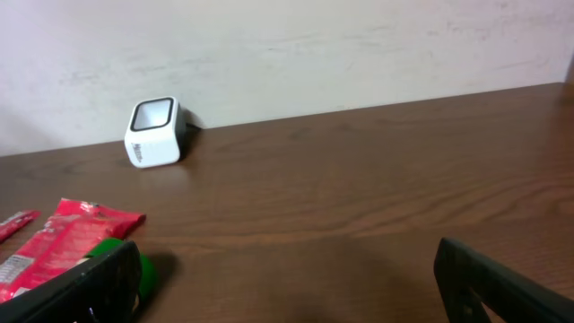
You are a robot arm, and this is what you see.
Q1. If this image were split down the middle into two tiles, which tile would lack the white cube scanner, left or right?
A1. right

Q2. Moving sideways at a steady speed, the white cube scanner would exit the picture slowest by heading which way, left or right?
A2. right

